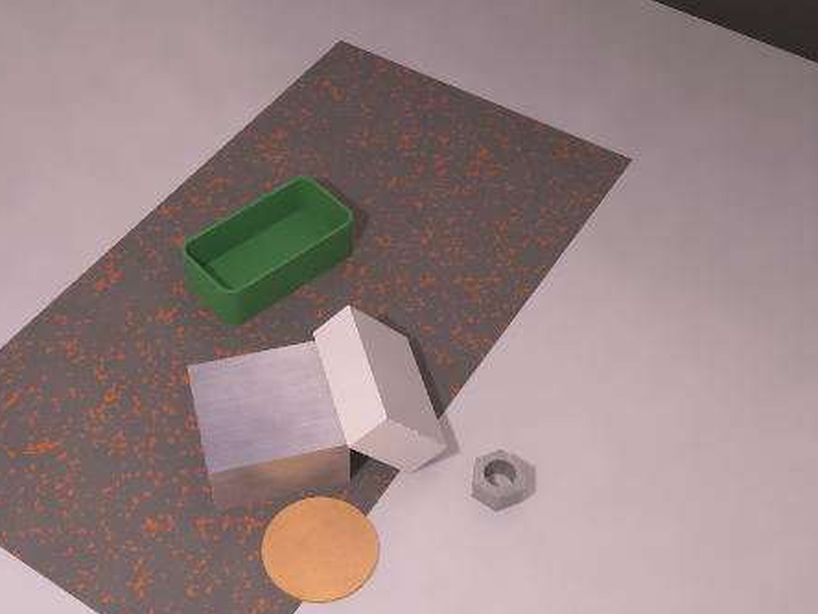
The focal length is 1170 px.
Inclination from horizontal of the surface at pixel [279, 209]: 89°
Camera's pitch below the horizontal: 49°
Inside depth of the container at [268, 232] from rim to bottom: 38 mm
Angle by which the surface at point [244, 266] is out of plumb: 90°
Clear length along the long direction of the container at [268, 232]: 139 mm
